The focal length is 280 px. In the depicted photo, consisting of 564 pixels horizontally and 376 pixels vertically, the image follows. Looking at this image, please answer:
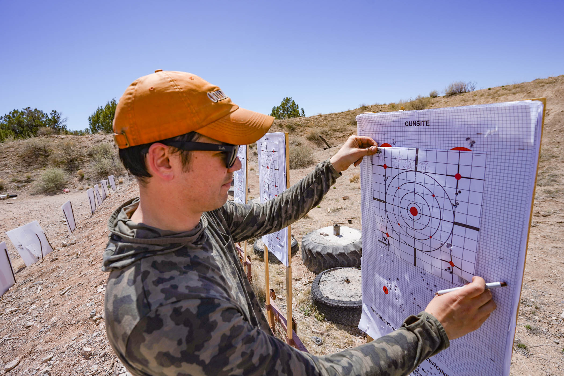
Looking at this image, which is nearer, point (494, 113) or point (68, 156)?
point (494, 113)

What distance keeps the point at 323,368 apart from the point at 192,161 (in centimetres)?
76

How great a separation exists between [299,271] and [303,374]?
3.62 meters

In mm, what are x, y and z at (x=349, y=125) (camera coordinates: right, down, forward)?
(5389, -4941, 21953)

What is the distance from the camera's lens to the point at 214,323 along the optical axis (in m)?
0.73

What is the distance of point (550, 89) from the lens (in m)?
13.5

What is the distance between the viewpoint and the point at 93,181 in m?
15.4

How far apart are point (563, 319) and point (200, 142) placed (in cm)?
385

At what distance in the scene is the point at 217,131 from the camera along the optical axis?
0.96 m

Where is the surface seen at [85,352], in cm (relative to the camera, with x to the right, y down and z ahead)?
(-190, 159, 266)

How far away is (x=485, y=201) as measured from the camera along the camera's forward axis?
979 millimetres

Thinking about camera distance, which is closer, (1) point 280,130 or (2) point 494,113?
(2) point 494,113

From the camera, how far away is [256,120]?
43.1 inches

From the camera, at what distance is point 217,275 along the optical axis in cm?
90

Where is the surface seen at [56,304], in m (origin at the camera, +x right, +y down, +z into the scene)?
(-3.07, 1.59, 3.77)

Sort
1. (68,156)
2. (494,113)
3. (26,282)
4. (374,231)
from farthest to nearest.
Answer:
(68,156), (26,282), (374,231), (494,113)

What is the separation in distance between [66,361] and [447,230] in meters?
3.47

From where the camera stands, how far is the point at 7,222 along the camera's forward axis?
9273 mm

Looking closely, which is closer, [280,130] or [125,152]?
[125,152]

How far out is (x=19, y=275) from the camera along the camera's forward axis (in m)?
5.16

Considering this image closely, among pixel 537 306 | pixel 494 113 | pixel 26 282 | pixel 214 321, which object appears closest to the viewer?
pixel 214 321

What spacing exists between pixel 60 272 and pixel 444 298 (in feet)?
19.9

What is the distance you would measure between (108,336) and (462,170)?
127cm
